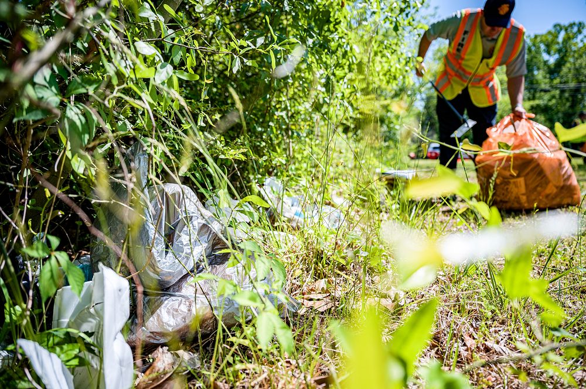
how far the orange trash bag at (x=525, y=168) from the gray t-shirt at (x=487, y=42)
(Unit: feet) A rough figure will do.
Estimated: 3 ft.
camera to the gray t-shirt distance pls
(Unit: feet) A rough figure will do.
Depth: 8 ft.
Find the distance between the yellow safety vest and the camera. (Unit: feet) A rough figure will do.
Close to 9 ft.
Which of the two, point (x=470, y=38) or point (x=154, y=315), is further from the camera?
My answer is point (x=470, y=38).
If you measured from the camera, would point (x=314, y=289) or the orange trash bag be closer?
Point (x=314, y=289) is closer.
I want to know how far the yellow safety vest at (x=473, y=62) is from point (x=179, y=330). (Unit: feet) A rough figure will do.
About 8 ft apart.
Estimate how far point (x=470, y=38) lies from point (x=314, y=289) in the physical scene. (Unit: feet) A rough figure will do.
I get 7 ft.
the camera and point (x=179, y=330) less than 2.2 ft apart? Answer yes or no.
no
